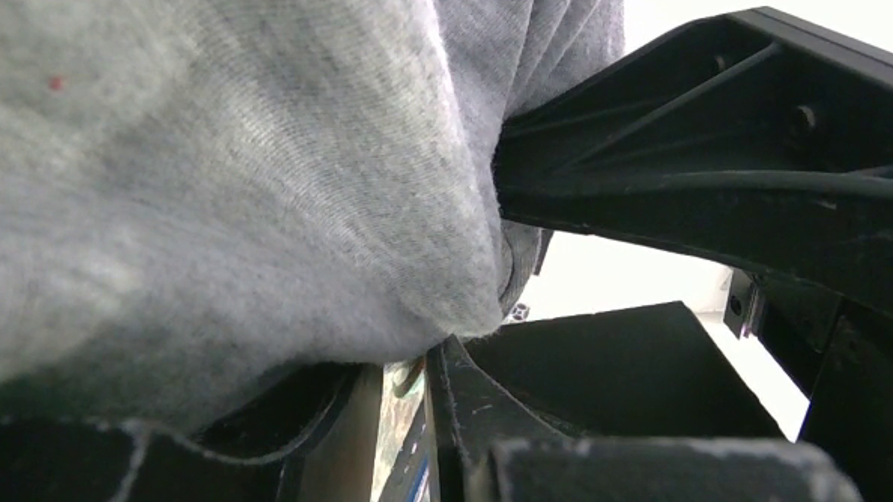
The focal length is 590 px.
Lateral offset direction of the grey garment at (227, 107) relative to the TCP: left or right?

left

